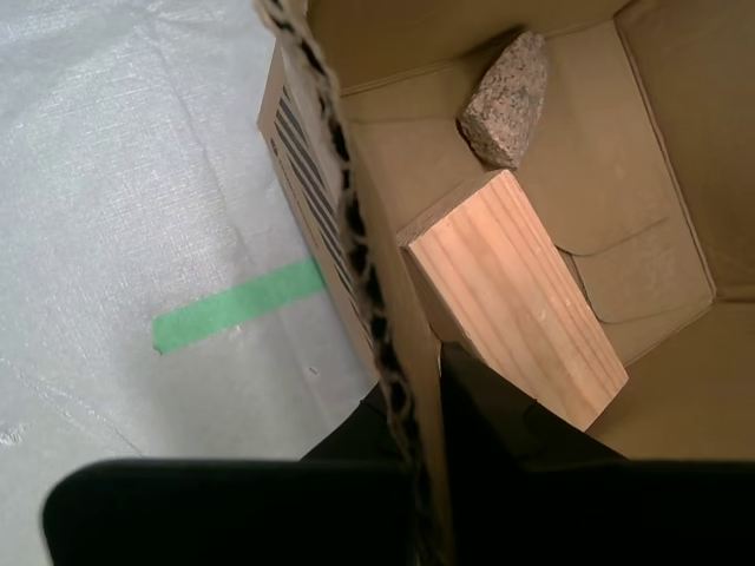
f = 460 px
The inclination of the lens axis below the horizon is 77 deg.
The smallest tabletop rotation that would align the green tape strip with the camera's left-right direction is 23 deg.
